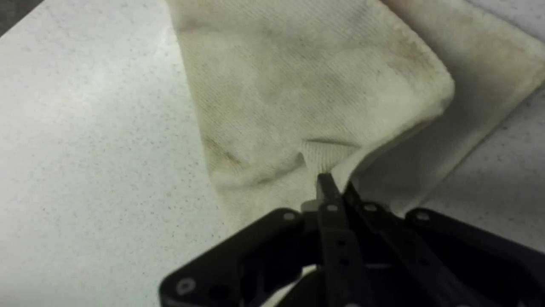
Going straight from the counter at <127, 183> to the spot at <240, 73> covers 16 centimeters.
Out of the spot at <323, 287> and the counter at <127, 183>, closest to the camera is the spot at <323, 287>.
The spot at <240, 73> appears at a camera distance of 20 centimeters.
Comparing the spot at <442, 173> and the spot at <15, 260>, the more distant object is the spot at <15, 260>.
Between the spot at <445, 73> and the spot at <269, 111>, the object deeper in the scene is the spot at <269, 111>.
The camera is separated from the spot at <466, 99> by 16 centimeters.
